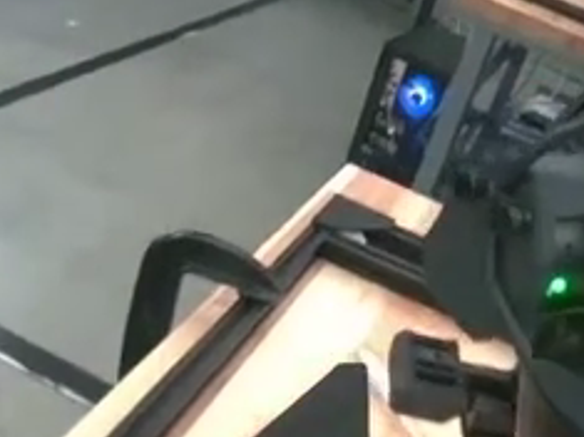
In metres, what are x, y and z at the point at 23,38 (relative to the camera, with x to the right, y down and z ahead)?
(-0.925, -0.625, 2.945)

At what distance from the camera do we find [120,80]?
9.379 feet

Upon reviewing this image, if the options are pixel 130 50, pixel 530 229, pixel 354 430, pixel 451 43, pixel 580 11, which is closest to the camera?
pixel 354 430

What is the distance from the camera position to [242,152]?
2.643 meters

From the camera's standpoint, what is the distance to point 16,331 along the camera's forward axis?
1.714m

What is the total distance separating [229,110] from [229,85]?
0.731 ft

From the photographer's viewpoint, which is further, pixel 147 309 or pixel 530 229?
pixel 147 309

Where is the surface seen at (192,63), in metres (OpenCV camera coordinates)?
(-0.368, -0.588, 3.151)

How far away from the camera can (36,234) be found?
2.006m

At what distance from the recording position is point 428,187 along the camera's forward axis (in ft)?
6.481

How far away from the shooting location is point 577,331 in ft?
1.063

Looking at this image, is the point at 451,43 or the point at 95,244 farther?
the point at 451,43

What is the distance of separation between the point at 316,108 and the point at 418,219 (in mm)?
2354

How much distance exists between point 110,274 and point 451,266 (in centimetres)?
168.7

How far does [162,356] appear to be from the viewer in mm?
517

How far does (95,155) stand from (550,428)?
2.392 metres

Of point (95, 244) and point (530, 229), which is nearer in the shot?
point (530, 229)

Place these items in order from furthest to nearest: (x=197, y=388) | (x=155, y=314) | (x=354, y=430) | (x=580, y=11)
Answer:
(x=580, y=11), (x=155, y=314), (x=197, y=388), (x=354, y=430)

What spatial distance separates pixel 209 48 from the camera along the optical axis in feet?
10.898

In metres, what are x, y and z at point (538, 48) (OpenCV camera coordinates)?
(0.540, -0.372, 1.730)

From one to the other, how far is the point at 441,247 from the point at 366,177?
49.1 cm

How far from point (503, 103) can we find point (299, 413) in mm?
2894

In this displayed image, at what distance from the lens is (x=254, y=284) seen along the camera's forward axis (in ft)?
1.856
